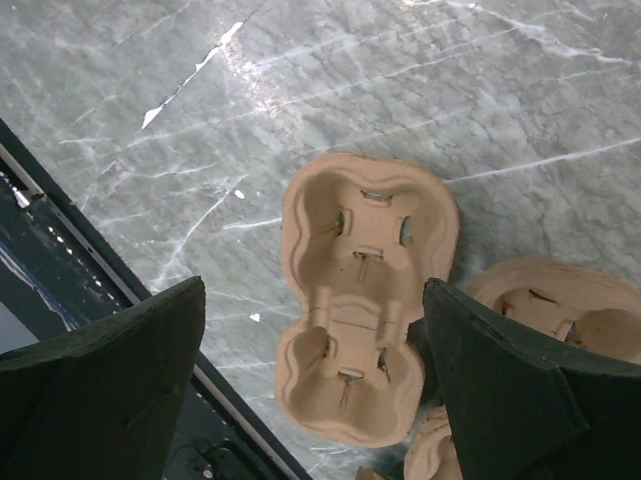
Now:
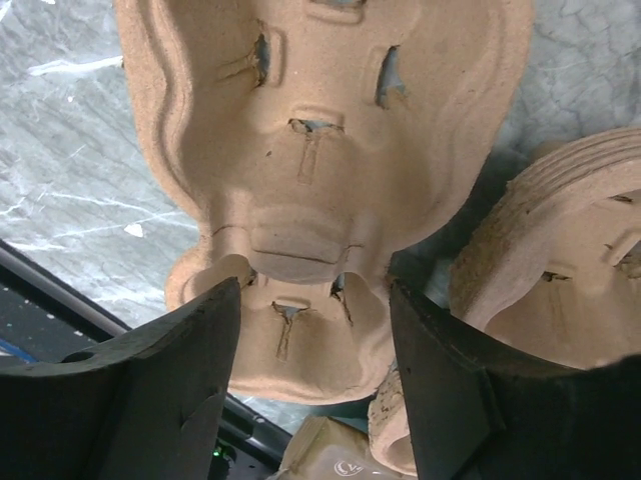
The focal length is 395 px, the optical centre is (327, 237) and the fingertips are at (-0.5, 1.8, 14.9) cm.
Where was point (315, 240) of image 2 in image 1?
[365, 315]
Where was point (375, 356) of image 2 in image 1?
[404, 403]
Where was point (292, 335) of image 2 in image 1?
[351, 395]
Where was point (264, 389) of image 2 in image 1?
[330, 430]
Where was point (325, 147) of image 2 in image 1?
[372, 266]
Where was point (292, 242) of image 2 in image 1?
[352, 315]
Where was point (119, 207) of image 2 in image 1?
[249, 302]
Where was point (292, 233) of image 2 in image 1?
[352, 310]
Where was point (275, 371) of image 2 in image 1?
[338, 417]
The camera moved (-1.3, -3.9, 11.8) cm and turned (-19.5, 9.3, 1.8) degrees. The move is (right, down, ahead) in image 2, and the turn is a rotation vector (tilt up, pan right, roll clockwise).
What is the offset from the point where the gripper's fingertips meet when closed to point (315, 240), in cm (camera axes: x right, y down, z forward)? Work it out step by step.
In image 1: (365, 315)
Lens distortion: small
Corrected for the turn = (365, 315) rotated by (19.5, -9.3, -1.8) degrees = (300, 179)
Shift in y = 179 − 240 = -61 px
Pixels from centre = 179 − 237 = -58 px
Depth = (focal length × move down − pixels from centre × move ahead) / shift = (395 × (-3.9) − (-58) × 11.8) / (-61) = (-1540.5 − (-684.4)) / (-61) = -856.1 / (-61) = 14.0 cm
Right of the camera = (x − centre x) × depth / focal length = (315 − 327) × 14.0 / 395 = -0.4 cm
Down from the camera = (y − centre y) × depth / focal length = (240 − 237) × 14.0 / 395 = 0.1 cm
From the fingertips = (right, down, depth) − fingertips = (-0.4, 0.1, 14.0) − (-0.5, 1.8, 14.9) = (0.1, -1.7, -0.9) cm
Between the fingers? no
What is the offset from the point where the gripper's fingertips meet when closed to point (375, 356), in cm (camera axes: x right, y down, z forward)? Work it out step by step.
In image 1: (404, 403)
Lens distortion: small
Corrected for the turn = (404, 403) rotated by (19.5, -9.3, -1.8) degrees = (338, 257)
Shift in y = 257 − 356 = -99 px
Pixels from centre = 257 − 237 = 20 px
Depth = (focal length × move down − pixels from centre × move ahead) / shift = (395 × (-3.9) − 20 × 11.8) / (-99) = (-1540.5 − 236) / (-99) = -1776.5 / (-99) = 17.9 cm
Right of the camera = (x − centre x) × depth / focal length = (375 − 327) × 17.9 / 395 = 2.2 cm
Down from the camera = (y − centre y) × depth / focal length = (356 − 237) × 17.9 / 395 = 5.4 cm
From the fingertips = (right, down, depth) − fingertips = (2.2, 5.4, 17.9) − (-0.5, 1.8, 14.9) = (2.7, 3.6, 3.0) cm
Between the fingers? no
